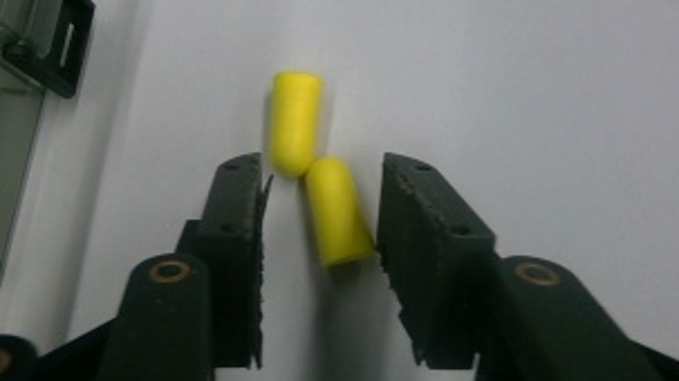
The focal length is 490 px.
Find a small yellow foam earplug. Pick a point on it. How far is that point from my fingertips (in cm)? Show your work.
Where the fingertips would meet: at (324, 191), depth ≈ 11.2 cm
Small yellow foam earplug: at (343, 240), depth ≈ 9.5 cm
Forward = object depth - fingertip depth = 9.5 - 11.2 = -1.7 cm
Right of the fingertips ≈ 0.2 cm
Down from the fingertips ≈ 0.9 cm
Distance = √(forward² + right² + down²) = √((-1.7)² + 0.2² + 0.9²) = 1.9 cm
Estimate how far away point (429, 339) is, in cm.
7.2
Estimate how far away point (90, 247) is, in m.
0.118
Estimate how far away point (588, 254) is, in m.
0.108
